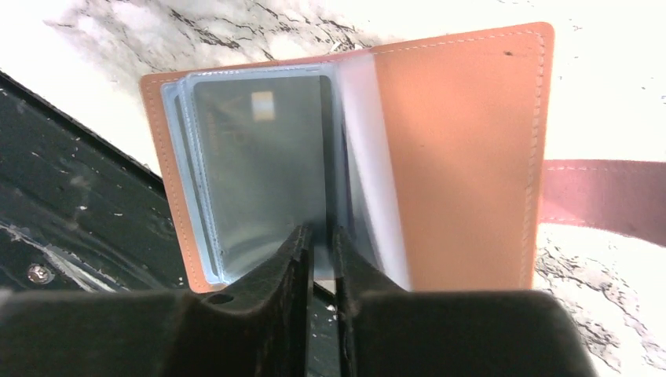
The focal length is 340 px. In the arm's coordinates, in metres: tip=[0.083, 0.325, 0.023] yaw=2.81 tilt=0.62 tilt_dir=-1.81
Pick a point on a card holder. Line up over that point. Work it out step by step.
Card holder: pixel (463, 157)
Where the gripper would land: (324, 230)
Offset right in the image ≈ 0.061 m
Offset up in the image ≈ 0.033 m
Image right, in the arm's axes = (cos(yaw), sin(yaw)) = (cos(2.81), sin(2.81)) = (-0.946, 0.326)
Image up, in the arm's axes = (-sin(yaw), cos(yaw)) = (-0.326, -0.946)
Move = offset right × image right + offset up × image up = 0.061 × (-0.946, 0.326) + 0.033 × (-0.326, -0.946) = (-0.068, -0.011) m
Target = tip + move = (0.083, 0.325) + (-0.068, -0.011) = (0.015, 0.314) m
Length of the move = √((-0.068)² + (-0.011)²) = 0.069 m
Lined up before moving (within 0.02 m)? 0.069 ≥ 0.02, so no
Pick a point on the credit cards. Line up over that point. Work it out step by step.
Credit cards: pixel (259, 165)
Where the gripper would land: (324, 230)
Offset right in the image ≈ -0.027 m
Offset up in the image ≈ 0.029 m
Image right, in the arm's axes = (cos(yaw), sin(yaw)) = (cos(2.81), sin(2.81)) = (-0.946, 0.326)
Image up, in the arm's axes = (-sin(yaw), cos(yaw)) = (-0.326, -0.946)
Move = offset right × image right + offset up × image up = -0.027 × (-0.946, 0.326) + 0.029 × (-0.326, -0.946) = (0.016, -0.036) m
Target = tip + move = (0.083, 0.325) + (0.016, -0.036) = (0.099, 0.289) m
Length of the move = √(0.016² + (-0.036)²) = 0.039 m
Lined up before moving (within 0.02 m)? 0.039 ≥ 0.02, so no
